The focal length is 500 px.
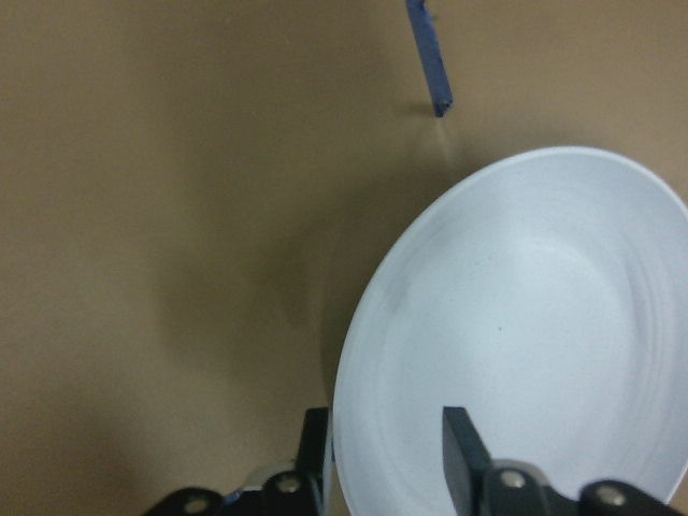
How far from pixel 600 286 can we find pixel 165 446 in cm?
21.6

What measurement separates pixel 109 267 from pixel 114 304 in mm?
14

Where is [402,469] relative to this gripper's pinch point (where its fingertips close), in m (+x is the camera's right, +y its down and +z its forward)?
(0.012, 0.035, 0.058)

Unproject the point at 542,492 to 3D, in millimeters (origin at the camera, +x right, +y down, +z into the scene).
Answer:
(43, 52, 109)

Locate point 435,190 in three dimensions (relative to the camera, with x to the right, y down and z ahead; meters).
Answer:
(0.039, -0.029, 0.220)

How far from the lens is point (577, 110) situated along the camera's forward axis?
0.242 meters

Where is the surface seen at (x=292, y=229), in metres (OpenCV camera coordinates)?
(-0.022, -0.011, 0.200)

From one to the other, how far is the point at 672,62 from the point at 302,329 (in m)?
0.236

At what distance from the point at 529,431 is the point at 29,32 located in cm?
26.7

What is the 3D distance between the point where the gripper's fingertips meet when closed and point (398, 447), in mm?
63

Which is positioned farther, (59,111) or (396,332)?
(396,332)

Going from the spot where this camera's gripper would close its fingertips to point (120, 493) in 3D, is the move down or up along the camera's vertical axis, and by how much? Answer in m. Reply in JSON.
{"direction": "down", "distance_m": 0.031}

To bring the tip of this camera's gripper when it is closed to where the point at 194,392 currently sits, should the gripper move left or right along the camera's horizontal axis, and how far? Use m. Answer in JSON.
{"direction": "left", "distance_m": 0.072}

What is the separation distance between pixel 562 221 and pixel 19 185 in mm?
221

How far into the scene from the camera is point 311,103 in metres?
0.198

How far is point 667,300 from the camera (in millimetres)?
252

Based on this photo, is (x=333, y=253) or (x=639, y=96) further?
(x=639, y=96)

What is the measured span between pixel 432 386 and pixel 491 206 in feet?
0.273

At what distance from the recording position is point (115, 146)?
0.577 feet

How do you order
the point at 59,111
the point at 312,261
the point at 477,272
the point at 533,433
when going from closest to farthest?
the point at 59,111 < the point at 312,261 < the point at 477,272 < the point at 533,433

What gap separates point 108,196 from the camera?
0.580 ft

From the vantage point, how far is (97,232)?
17.7 centimetres

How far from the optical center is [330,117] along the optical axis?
201 millimetres

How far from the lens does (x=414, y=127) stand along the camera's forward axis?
8.41 inches

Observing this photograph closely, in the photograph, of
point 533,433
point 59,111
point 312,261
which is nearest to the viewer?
point 59,111

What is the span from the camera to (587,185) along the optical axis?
0.731 feet
